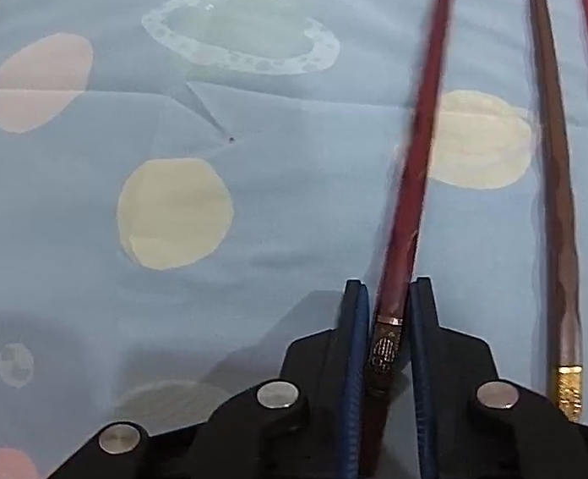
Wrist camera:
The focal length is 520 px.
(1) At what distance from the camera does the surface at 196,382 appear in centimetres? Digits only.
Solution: 13.1
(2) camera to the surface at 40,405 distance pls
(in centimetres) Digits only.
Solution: 13.4
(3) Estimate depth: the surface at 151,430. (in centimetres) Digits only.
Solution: 12.9
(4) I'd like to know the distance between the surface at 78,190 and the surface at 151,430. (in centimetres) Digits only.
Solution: 7.5
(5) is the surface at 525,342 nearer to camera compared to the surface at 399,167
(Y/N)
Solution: Y
